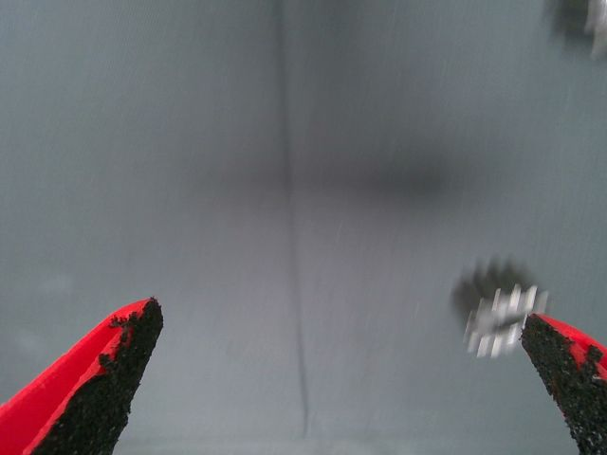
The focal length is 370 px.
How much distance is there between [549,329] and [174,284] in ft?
0.541

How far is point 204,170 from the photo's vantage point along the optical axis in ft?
0.505

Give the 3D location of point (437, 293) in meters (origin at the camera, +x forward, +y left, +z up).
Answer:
(0.194, -0.067, -0.033)

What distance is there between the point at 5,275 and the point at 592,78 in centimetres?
27.8

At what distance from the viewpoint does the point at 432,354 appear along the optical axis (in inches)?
8.79

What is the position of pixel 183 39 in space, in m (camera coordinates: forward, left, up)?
(0.126, 0.044, 0.066)

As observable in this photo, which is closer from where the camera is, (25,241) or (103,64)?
(103,64)

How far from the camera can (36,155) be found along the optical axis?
0.151 metres

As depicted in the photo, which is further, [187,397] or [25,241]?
[187,397]

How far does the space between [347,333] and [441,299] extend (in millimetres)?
56

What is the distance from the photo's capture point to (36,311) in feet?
0.666

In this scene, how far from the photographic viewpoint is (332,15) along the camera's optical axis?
122mm

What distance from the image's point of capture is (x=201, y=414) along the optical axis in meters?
0.262

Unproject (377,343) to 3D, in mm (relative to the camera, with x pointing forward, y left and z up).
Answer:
(217, -40, -66)

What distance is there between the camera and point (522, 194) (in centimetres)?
16.2

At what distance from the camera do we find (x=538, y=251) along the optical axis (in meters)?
0.179

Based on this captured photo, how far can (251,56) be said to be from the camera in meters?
0.129

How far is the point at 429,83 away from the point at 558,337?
9.5 centimetres

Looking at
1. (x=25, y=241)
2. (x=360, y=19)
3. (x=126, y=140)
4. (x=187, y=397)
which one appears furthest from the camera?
(x=187, y=397)

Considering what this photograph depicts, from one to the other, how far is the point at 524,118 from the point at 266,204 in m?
0.110

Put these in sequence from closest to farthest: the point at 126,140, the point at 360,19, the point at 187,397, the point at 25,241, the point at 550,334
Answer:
1. the point at 550,334
2. the point at 360,19
3. the point at 126,140
4. the point at 25,241
5. the point at 187,397

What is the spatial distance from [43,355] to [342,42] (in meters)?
0.248

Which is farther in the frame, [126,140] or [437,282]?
[437,282]
